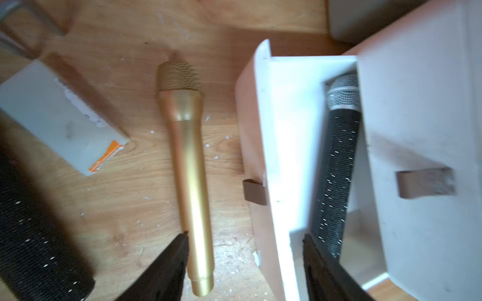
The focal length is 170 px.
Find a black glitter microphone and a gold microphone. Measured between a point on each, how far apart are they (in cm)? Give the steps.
Black glitter microphone: at (344, 94), depth ≈ 21.5 cm
Gold microphone: at (181, 98), depth ≈ 16.3 cm
Gap across the image ≈ 18.9 cm
Depth gap = 21.5 − 16.3 = 5.2 cm
Distance = √(gap across the image² + depth gap²) = √(18.9² + 5.2²) = 19.6 cm
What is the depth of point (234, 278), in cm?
22.2
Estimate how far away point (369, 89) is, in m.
0.18
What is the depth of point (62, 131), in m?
0.16
